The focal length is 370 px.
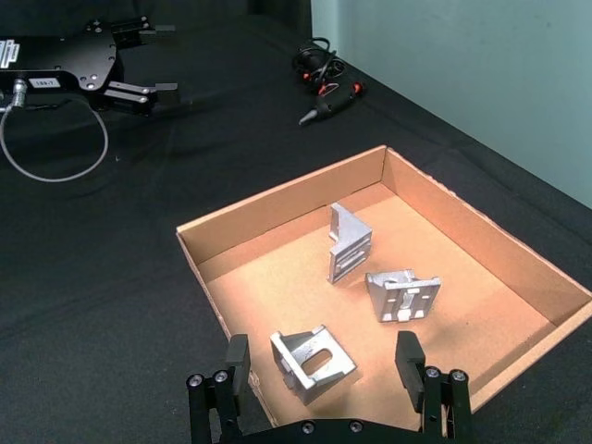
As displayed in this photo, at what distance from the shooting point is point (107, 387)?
229mm

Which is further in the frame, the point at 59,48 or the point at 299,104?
the point at 299,104

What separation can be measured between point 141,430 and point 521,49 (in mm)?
725

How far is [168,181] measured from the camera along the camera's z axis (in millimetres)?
373

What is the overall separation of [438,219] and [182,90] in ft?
1.313

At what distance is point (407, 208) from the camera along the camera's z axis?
334mm

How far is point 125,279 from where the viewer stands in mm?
288

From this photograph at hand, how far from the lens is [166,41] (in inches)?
13.95

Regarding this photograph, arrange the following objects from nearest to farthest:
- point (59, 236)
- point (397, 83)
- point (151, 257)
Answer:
1. point (151, 257)
2. point (59, 236)
3. point (397, 83)

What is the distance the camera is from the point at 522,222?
0.319m

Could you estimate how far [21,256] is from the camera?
309 mm

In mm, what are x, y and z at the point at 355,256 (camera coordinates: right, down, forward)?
(46, 26, 276)

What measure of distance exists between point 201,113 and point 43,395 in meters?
0.351

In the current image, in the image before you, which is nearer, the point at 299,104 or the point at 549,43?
the point at 299,104

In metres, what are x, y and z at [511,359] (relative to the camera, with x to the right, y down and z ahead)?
(0.139, 0.088, 0.233)

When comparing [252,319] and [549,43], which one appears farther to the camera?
[549,43]

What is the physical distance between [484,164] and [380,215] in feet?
0.464

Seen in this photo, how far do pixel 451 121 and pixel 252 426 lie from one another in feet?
2.478

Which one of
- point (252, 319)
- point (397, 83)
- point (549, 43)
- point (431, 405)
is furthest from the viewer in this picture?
point (397, 83)

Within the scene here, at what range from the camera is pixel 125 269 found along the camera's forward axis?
295mm

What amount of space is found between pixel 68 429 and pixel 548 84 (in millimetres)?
732

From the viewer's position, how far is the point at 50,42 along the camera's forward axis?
0.314 metres

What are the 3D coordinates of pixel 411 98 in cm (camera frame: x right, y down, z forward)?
(27.7, -29.7, 86.7)
